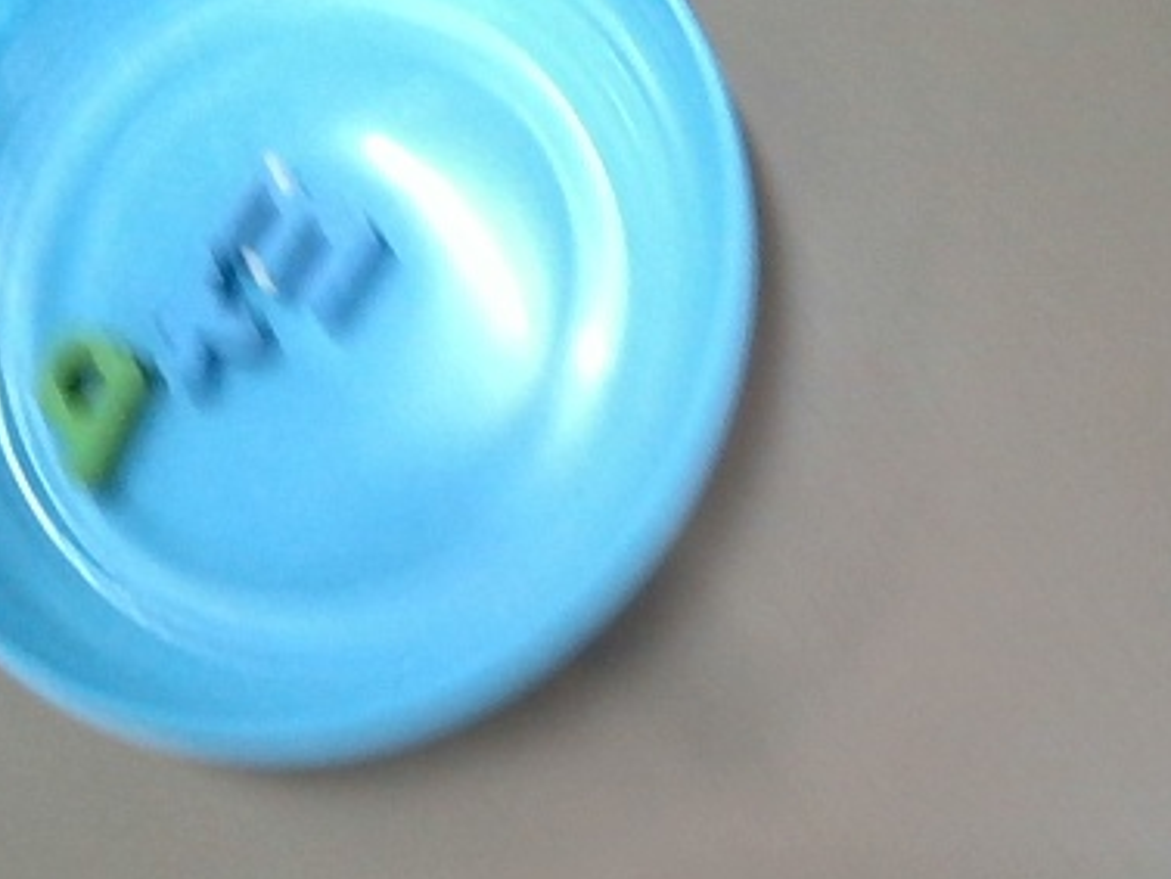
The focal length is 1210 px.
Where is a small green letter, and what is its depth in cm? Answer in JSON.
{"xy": [91, 383], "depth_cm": 27.1}
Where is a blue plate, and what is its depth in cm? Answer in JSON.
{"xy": [299, 234], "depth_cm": 26.0}
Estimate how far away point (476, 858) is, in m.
0.260
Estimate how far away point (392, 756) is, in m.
0.263
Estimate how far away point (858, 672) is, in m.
0.251
